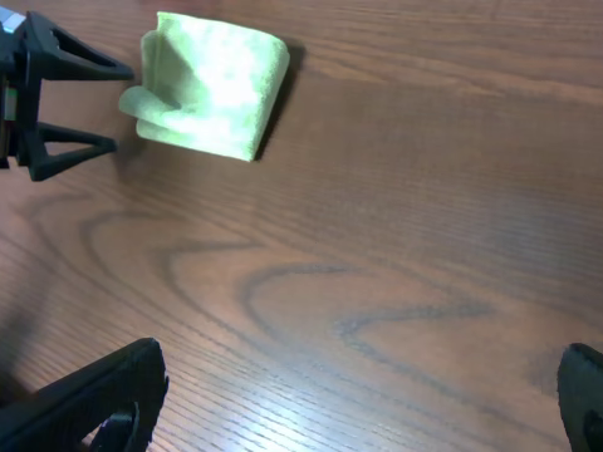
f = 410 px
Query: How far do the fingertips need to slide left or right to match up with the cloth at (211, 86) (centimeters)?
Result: Something like 14.2 cm left.
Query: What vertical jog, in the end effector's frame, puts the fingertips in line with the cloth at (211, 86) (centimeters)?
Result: Shift 3.0 cm up.
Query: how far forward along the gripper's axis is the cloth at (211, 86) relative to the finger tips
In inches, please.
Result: The cloth at (211, 86) is 13.3 in ahead.
